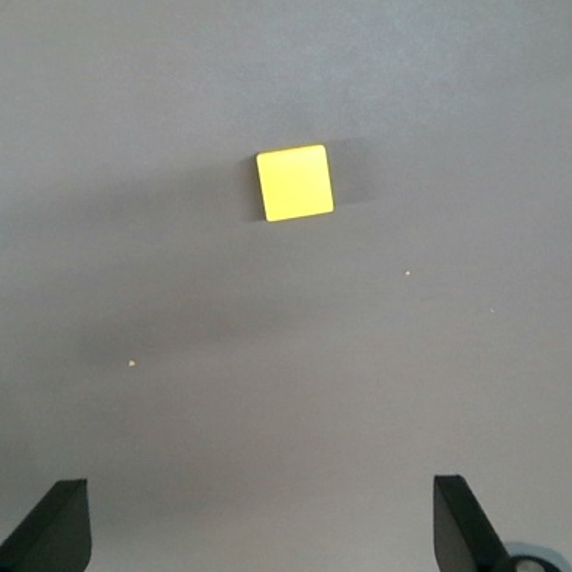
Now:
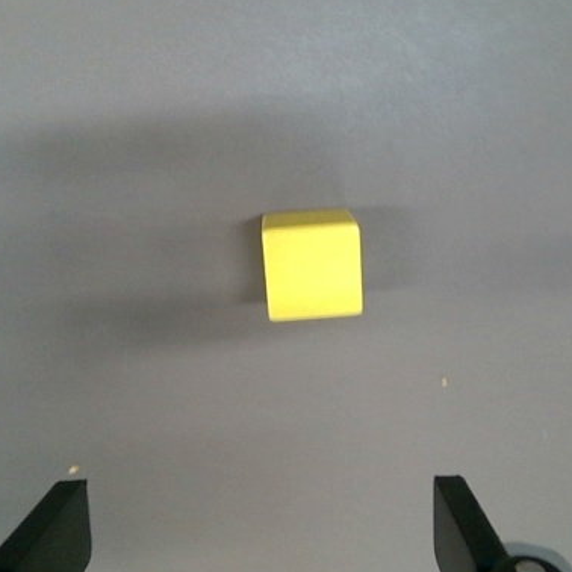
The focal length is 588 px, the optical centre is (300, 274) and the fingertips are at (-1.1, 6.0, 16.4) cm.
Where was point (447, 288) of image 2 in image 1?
[400, 197]
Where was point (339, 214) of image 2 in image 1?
[313, 144]
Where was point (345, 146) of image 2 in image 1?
[313, 96]
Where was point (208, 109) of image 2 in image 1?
[212, 77]
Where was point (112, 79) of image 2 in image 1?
[143, 62]
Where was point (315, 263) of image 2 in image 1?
[297, 176]
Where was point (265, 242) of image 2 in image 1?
[259, 162]
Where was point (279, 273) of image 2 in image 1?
[271, 186]
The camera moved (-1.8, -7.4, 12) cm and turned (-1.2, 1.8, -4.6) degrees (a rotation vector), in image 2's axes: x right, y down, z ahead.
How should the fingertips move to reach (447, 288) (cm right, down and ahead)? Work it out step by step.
Match in image 1: (400, 197)
Lens distortion: small
Without the rotation = (400, 197) rotated by (1.2, -1.8, 4.6) degrees = (388, 192)
Shift in y = 192 - 288 = -96 px
Pixels from centre = 192 - 274 = -82 px
Depth = (focal length · move down - pixels from centre · move ahead) / shift = (588 · (-7.4) - (-82) · 12) / (-96) = (-4351.2 - (-984)) / (-96) = -3367.2 / (-96) = 35.1 cm
Right of the camera = (x - centre x) · depth / focal length = (447 - 300) · 35.1 / 588 = 8.8 cm
Down from the camera = (y - centre y) · depth / focal length = (288 - 274) · 35.1 / 588 = 0.8 cm
Offset = (right, down, depth) - fingertips = (8.8, 0.8, 35.1) - (-1.1, 6.0, 16.4) = (9.9, -5.2, 18.7) cm
Would the fingertips close on that exact spot? no
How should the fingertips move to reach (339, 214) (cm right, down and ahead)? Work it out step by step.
Match in image 1: (313, 144)
Lens distortion: small
Without the rotation = (313, 144) rotated by (1.2, -1.8, 4.6) degrees = (305, 132)
Shift in y = 132 - 214 = -82 px
Pixels from centre = 132 - 274 = -142 px
Depth = (focal length · move down - pixels from centre · move ahead) / shift = (588 · (-7.4) - (-142) · 12) / (-82) = (-4351.2 - (-1704)) / (-82) = -2647.2 / (-82) = 32.3 cm
Right of the camera = (x - centre x) · depth / focal length = (339 - 300) · 32.3 / 588 = 2.1 cm
Down from the camera = (y - centre y) · depth / focal length = (214 - 274) · 32.3 / 588 = -3.3 cm
Offset = (right, down, depth) - fingertips = (2.1, -3.3, 32.3) - (-1.1, 6.0, 16.4) = (3.2, -9.3, 15.9) cm
Would the fingertips close on that exact spot? no
